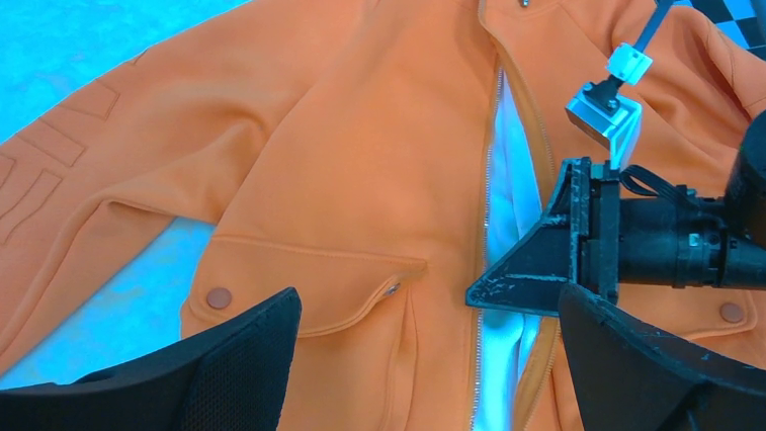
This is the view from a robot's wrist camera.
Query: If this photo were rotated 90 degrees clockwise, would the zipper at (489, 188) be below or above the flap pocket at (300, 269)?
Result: Below
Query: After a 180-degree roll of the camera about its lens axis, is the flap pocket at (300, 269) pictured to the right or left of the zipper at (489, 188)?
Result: Right
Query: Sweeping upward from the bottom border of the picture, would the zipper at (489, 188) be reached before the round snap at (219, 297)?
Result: No
